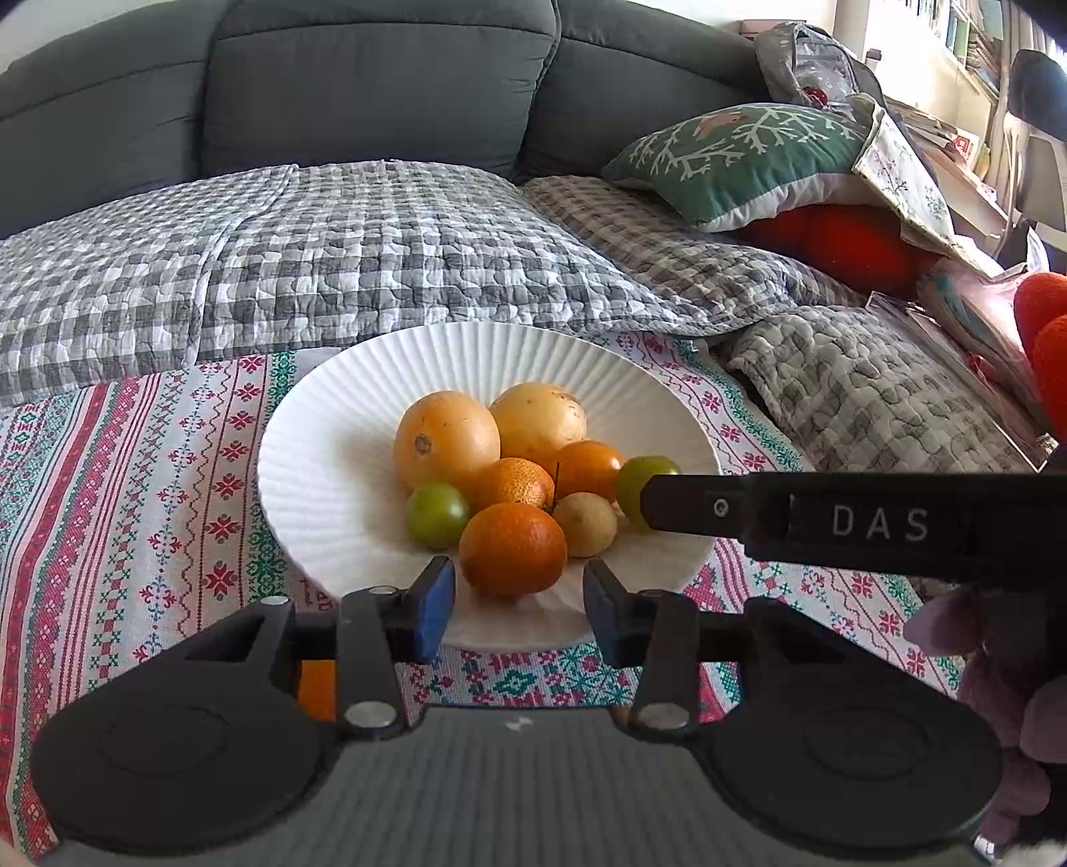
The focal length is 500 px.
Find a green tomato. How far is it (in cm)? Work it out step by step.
Position in the image: (624, 483)
Edges: (626, 516), (657, 455)
Apparent span = √((657 − 626)² + (516 − 455)²) = 68 px
Real span ≈ 2.8 cm
Depth = focal length × real span ÷ apparent span = 500 × 2.8 ÷ 68 = 20.6 cm
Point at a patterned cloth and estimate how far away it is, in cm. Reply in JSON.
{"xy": [135, 534], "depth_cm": 18.7}
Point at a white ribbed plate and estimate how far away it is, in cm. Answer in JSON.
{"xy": [331, 495], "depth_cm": 20.4}
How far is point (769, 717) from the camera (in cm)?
5.4
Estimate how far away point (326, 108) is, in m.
0.594
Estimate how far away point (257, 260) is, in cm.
31.5
